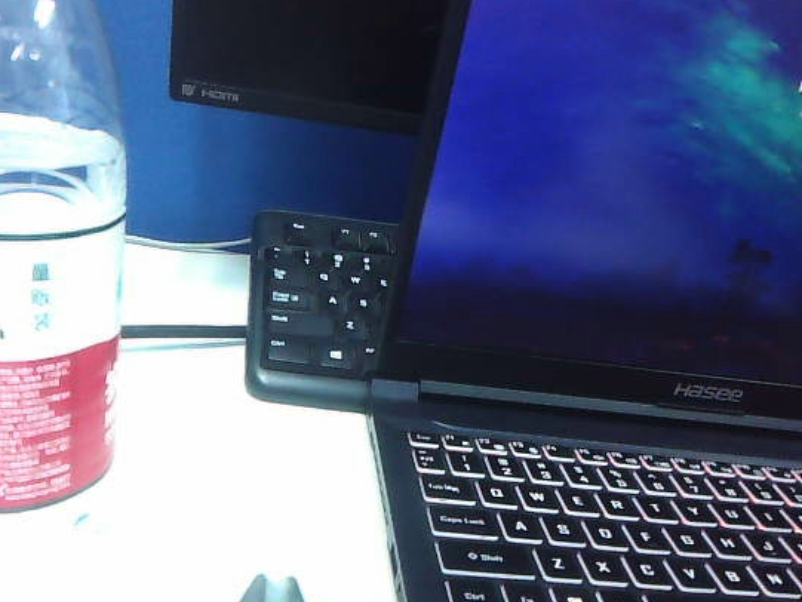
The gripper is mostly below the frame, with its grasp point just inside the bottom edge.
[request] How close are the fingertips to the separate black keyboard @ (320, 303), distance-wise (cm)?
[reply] About 31.2 cm.
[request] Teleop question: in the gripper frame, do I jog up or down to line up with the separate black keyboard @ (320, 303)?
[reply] It's down.
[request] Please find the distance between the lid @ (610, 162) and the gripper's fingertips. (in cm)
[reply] Close to 25.6 cm.
